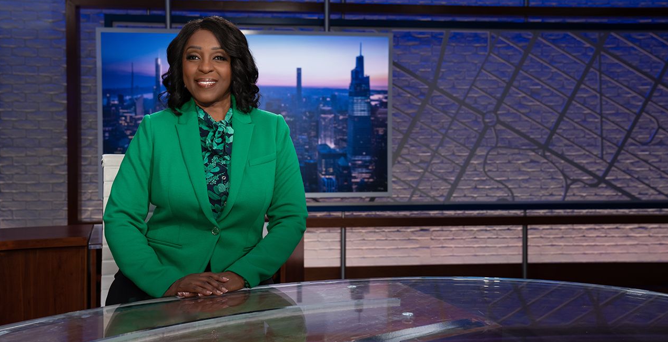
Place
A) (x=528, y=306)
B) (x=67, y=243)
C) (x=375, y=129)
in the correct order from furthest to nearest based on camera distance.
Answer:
(x=375, y=129) → (x=67, y=243) → (x=528, y=306)

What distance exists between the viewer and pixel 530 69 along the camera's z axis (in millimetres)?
4279

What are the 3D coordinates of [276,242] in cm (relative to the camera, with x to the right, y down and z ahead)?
(-15, 19, 160)

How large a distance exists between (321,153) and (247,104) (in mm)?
2309

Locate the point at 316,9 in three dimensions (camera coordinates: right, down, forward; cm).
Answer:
(-12, -110, 410)

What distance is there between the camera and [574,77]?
429 cm

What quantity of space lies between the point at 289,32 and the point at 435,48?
1057mm

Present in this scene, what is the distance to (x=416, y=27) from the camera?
4145 mm

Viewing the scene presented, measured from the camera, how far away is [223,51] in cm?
159

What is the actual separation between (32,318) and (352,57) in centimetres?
251

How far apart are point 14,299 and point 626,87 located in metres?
4.04

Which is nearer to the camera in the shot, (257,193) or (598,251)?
(257,193)

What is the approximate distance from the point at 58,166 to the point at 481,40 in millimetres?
3093

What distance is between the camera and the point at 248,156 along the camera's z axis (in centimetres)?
163

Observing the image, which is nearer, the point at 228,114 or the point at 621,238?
the point at 228,114

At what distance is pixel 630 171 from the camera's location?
4377 mm

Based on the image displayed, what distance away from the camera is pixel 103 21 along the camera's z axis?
412cm

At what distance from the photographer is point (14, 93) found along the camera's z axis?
412 centimetres

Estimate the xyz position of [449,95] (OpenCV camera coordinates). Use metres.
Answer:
(0.82, -0.54, 4.27)

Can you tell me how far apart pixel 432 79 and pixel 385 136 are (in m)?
0.58

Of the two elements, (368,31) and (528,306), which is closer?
(528,306)

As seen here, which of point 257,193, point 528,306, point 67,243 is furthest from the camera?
point 67,243

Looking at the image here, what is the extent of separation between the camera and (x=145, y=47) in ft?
12.6
